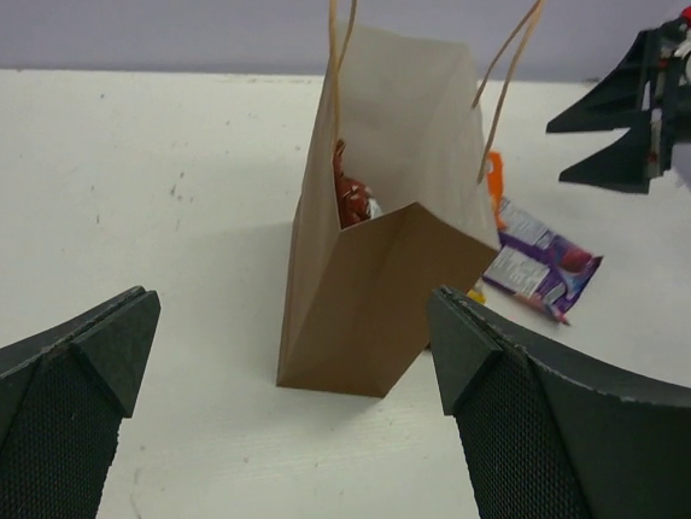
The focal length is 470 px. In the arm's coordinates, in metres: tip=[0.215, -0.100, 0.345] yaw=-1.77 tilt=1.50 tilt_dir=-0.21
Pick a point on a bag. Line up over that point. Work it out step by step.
Bag: pixel (399, 97)
Where the gripper would land: (241, 499)
Offset right in the picture: about 0.105 m
Offset up in the picture: about 0.283 m
Picture right, in the arm's axes = (cos(yaw), sin(yaw)) = (cos(-1.77), sin(-1.77)) = (-0.198, -0.980)
Picture up, in the arm's axes = (-sin(yaw), cos(yaw)) = (0.980, -0.198)
Move = offset right * picture right + offset up * picture up = 0.105 * (-0.198, -0.980) + 0.283 * (0.980, -0.198) = (0.257, -0.159) m
Goal = tip + move = (0.215, -0.100) + (0.257, -0.159) = (0.472, -0.259) m
Length of the move = sqrt(0.257^2 + (-0.159)^2) = 0.302 m
Lined up before the move (within 0.02 m)? 0.302 >= 0.02, so no
